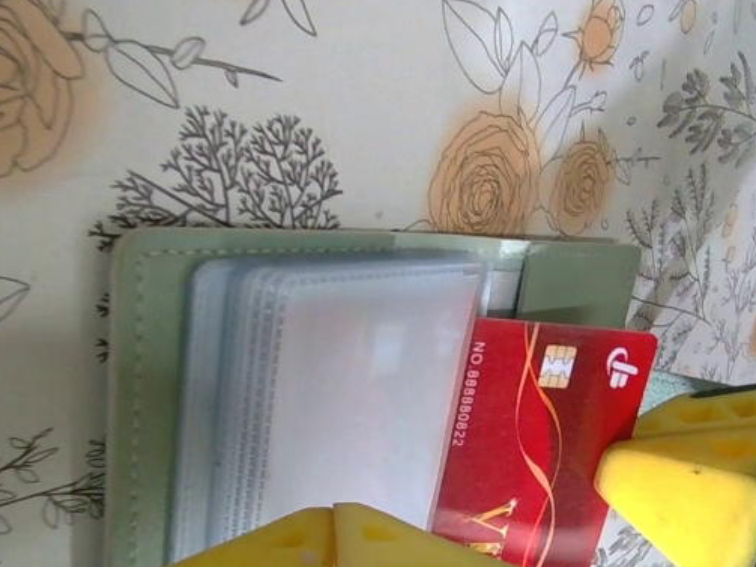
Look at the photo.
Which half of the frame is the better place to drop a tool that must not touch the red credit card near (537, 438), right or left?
left
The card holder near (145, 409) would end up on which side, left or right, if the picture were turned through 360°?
left
